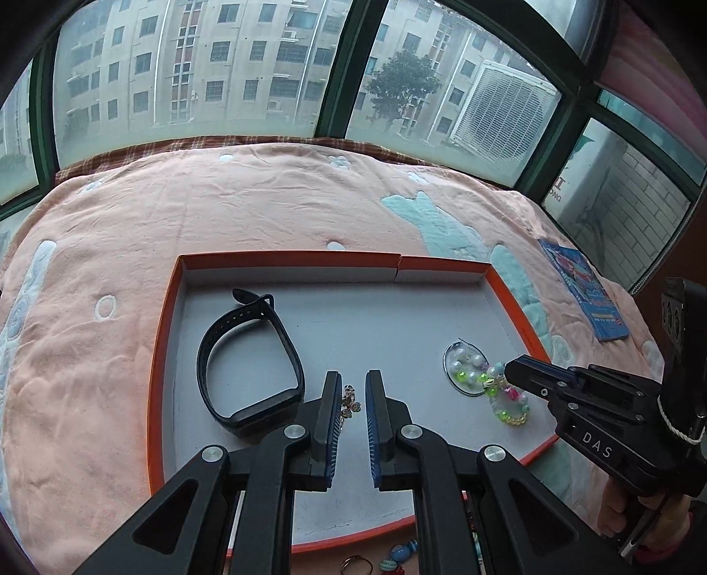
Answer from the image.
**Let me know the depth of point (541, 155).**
Roughly 55.5 cm.

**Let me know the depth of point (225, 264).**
Roughly 18.6 cm.

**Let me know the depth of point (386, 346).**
Roughly 20.2 cm.

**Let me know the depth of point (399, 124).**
Roughly 45.4 cm.

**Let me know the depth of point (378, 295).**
Roughly 23.3 cm.

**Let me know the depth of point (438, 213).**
Roughly 38.6 cm.

